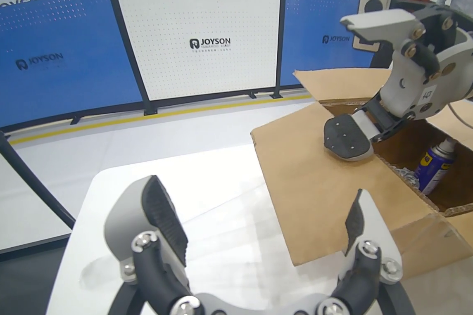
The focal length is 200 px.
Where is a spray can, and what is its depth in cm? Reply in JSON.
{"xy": [436, 164], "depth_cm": 32.8}
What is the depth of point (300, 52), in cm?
227.7
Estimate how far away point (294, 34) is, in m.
2.128
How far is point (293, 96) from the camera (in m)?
2.480
